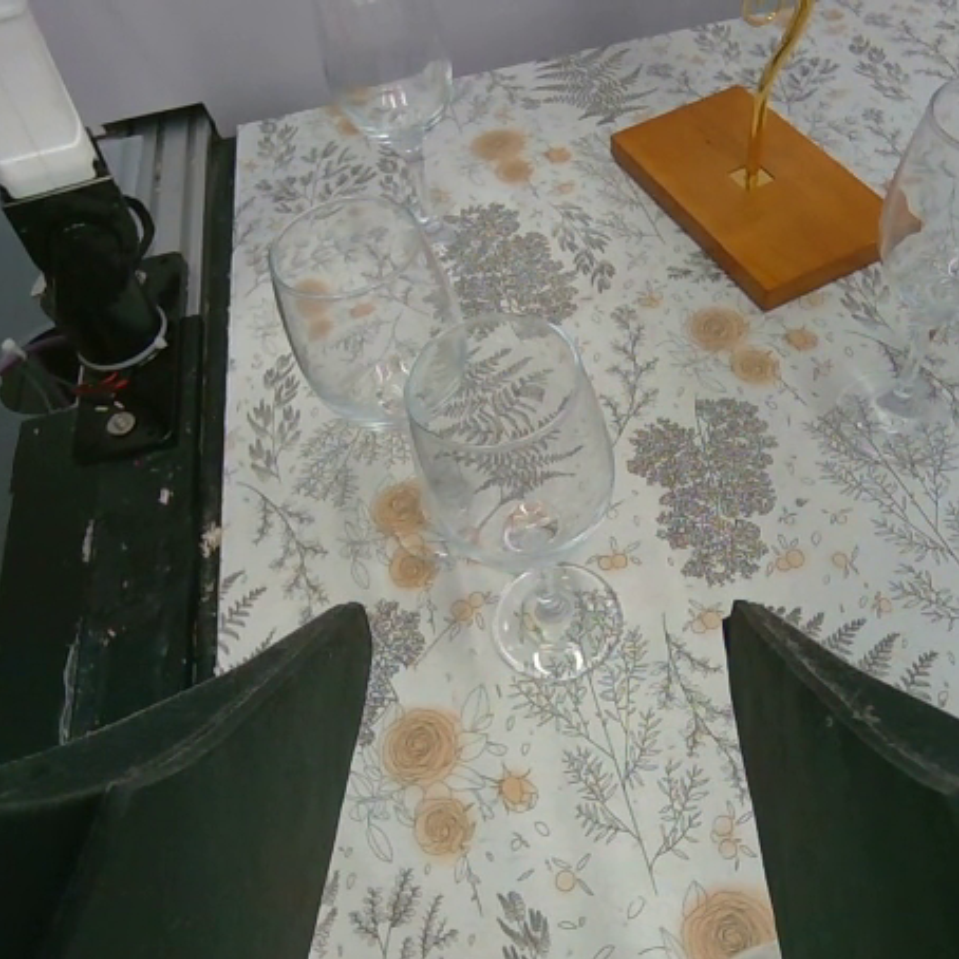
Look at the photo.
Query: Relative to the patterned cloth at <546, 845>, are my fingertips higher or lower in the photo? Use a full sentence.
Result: In the photo, the fingertips appear higher than the patterned cloth at <546, 845>.
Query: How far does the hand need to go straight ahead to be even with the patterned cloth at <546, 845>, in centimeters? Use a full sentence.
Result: Measured along the approach axis, the fingertips are short of the patterned cloth at <546, 845> by 5.0 cm.
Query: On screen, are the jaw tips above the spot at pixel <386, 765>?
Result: Yes.
